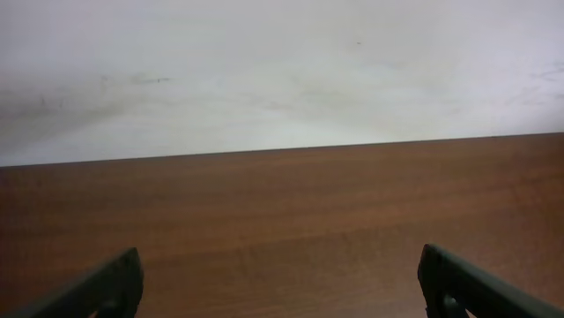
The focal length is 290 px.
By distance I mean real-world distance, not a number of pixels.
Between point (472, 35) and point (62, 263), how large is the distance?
55.4cm

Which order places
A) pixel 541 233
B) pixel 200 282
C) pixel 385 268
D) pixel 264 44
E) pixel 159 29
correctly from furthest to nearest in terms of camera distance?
pixel 541 233, pixel 385 268, pixel 200 282, pixel 264 44, pixel 159 29

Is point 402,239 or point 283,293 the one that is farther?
point 402,239

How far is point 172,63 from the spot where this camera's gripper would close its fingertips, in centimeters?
24.6

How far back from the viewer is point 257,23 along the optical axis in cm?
25.3

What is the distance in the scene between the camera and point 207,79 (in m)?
0.305

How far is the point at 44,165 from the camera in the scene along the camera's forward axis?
1.303ft

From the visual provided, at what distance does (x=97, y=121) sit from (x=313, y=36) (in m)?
0.266

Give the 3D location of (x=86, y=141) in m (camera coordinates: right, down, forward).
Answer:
(-0.255, -0.024, 0.368)

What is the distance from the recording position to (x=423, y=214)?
1.588 feet

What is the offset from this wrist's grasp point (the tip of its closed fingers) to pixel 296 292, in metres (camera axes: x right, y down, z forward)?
(0.019, 0.148, 0.295)

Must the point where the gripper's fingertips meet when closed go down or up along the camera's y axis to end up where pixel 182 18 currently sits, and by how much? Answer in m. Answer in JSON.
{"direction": "up", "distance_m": 0.151}

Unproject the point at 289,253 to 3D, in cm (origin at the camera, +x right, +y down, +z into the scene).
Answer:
(0.9, 13.5, 41.2)

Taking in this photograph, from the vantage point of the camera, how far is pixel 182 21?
238 mm

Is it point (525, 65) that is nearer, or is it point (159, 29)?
point (159, 29)

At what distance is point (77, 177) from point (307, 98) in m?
0.339

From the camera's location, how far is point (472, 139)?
0.586 meters

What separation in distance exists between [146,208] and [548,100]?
68.1cm

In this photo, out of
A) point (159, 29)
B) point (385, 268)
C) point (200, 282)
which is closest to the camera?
point (159, 29)

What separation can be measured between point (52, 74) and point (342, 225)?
0.401 meters

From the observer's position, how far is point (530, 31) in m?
0.324

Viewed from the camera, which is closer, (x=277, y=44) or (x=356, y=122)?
(x=277, y=44)

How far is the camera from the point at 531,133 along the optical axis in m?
0.630

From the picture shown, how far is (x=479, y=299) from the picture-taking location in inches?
2.64

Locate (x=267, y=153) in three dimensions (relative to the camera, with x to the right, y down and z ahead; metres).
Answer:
(-0.027, -0.011, 0.477)

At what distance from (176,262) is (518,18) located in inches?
19.32

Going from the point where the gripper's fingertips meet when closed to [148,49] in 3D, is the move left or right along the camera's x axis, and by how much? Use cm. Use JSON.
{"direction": "left", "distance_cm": 12.1}
